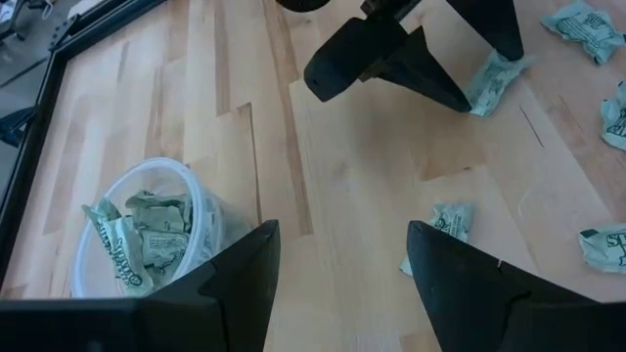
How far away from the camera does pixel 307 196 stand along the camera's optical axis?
0.256 meters

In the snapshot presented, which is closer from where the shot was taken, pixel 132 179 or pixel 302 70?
pixel 132 179

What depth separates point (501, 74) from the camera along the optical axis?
22.5 cm

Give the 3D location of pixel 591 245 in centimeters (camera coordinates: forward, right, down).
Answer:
(16.8, 14.7, 3.6)

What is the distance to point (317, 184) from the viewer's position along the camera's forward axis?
10.10 inches

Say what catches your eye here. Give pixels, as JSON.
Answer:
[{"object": "single sachet", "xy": [445, 224]}]

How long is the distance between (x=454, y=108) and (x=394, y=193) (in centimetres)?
7.3

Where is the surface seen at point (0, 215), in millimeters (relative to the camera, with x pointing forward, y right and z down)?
(404, -405, 47)

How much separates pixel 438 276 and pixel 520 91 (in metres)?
0.195

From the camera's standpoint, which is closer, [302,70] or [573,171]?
[573,171]

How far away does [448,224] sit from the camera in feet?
0.657

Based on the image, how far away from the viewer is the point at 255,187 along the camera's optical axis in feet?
0.919

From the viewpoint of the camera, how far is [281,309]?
0.750 ft

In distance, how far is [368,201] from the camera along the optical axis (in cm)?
23.3

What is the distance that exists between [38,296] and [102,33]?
0.414 m

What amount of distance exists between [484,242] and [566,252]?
1.61 inches

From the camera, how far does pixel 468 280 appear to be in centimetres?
7.1

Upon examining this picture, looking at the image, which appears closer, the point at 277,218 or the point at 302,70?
the point at 277,218
